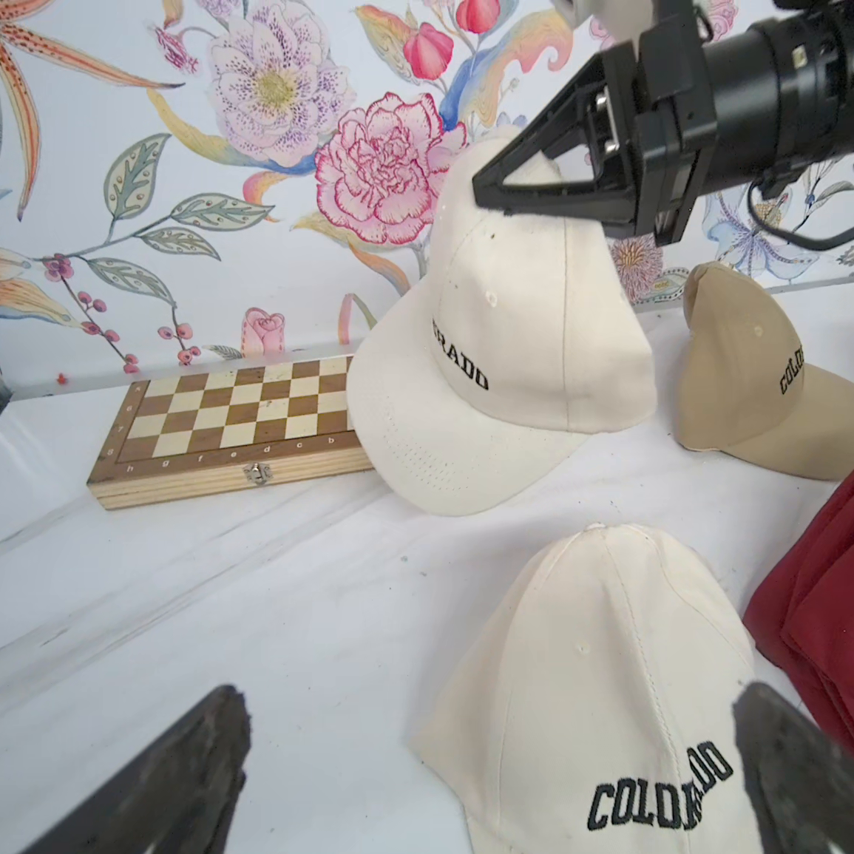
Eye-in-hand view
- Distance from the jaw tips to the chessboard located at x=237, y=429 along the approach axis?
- 31.1cm.
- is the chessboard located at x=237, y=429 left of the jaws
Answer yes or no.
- Yes.
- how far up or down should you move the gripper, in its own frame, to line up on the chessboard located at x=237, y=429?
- Down by 9.8cm.
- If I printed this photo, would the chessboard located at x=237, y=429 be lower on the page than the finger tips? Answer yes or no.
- No.
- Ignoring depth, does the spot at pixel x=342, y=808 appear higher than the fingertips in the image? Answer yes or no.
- No.
